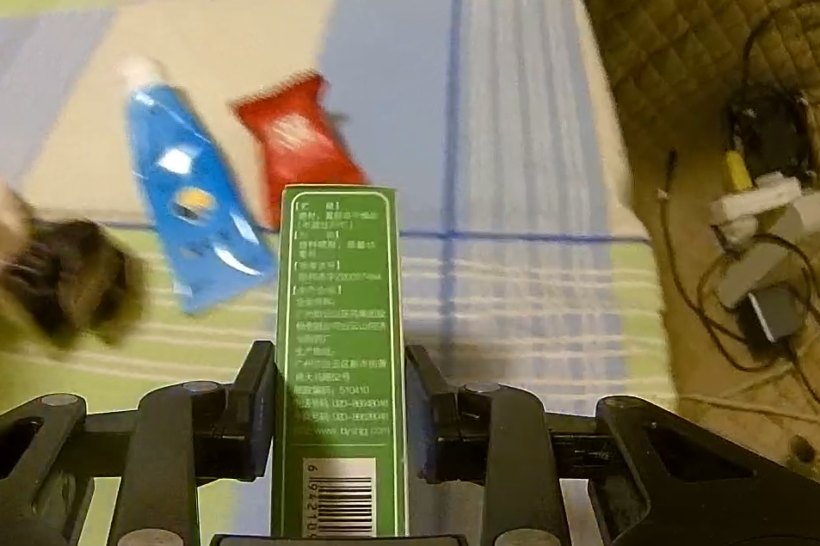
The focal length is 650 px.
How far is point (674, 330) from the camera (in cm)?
56.4
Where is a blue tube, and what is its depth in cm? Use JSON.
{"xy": [218, 256], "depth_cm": 28.5}
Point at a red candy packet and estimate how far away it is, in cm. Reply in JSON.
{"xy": [289, 125], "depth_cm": 29.5}
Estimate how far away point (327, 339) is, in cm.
13.5
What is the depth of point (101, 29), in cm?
40.0
